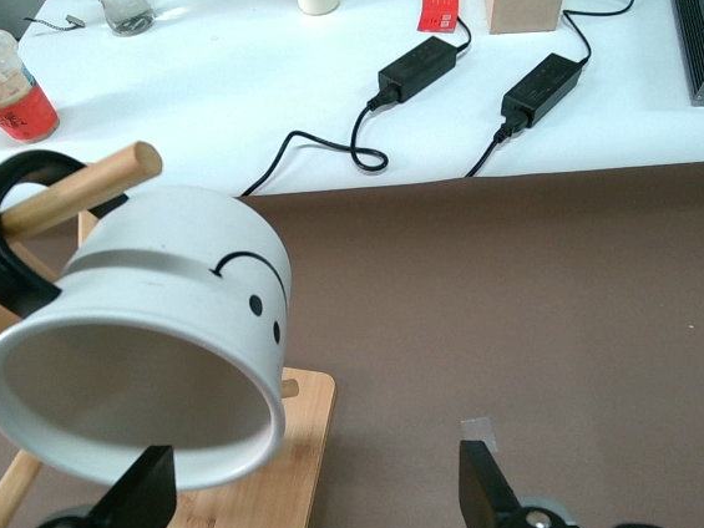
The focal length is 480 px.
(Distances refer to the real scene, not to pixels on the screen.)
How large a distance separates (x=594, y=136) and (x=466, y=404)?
0.370 meters

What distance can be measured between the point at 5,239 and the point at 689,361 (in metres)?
0.481

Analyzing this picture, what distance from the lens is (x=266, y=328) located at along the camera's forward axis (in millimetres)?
166

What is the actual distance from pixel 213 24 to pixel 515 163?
551 mm

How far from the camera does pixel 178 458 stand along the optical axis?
192mm

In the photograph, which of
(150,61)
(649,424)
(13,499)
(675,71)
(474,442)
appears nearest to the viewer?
(474,442)

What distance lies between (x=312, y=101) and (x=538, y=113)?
0.291 meters

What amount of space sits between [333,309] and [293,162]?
218 millimetres

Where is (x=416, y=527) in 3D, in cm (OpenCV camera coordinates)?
(4.9, 19.9, 35.9)

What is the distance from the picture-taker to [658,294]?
0.445 m

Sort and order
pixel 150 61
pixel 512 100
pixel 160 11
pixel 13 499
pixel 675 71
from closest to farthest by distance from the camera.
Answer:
pixel 13 499 < pixel 512 100 < pixel 675 71 < pixel 150 61 < pixel 160 11

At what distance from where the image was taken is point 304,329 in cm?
46.1

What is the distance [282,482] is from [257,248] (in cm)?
26.2

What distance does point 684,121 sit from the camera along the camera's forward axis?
57.1 centimetres

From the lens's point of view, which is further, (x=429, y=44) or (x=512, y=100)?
(x=429, y=44)

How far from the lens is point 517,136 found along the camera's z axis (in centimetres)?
58.4

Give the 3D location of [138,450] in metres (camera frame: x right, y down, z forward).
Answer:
(-0.085, 0.075, 0.191)

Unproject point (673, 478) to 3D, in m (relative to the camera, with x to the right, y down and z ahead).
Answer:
(0.243, 0.163, 0.360)

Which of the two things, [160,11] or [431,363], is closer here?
[431,363]

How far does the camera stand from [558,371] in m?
0.414

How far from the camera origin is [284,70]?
70.1 centimetres

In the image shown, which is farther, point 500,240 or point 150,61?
point 150,61

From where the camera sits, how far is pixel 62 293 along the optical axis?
14.5 centimetres
